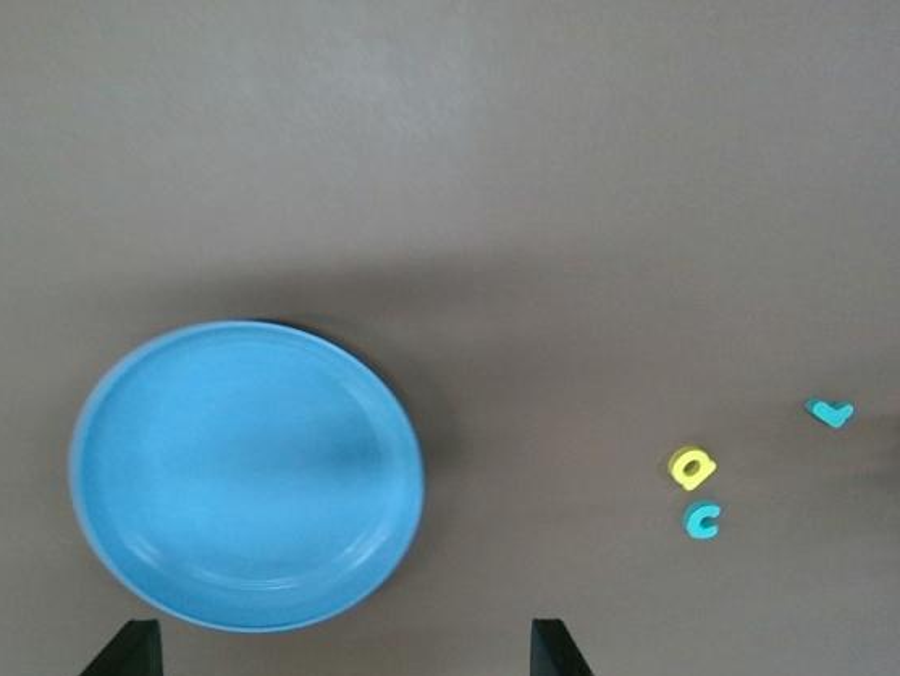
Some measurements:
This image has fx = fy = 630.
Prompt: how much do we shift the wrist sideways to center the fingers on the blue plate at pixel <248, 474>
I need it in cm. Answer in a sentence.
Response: The left-right offset of the blue plate at pixel <248, 474> with respect to the end effector is 7.4 cm left.

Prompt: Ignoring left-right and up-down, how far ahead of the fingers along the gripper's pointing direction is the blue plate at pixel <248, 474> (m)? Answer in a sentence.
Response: The gripper's remaining advance to be level with the blue plate at pixel <248, 474> is 0.212 m.

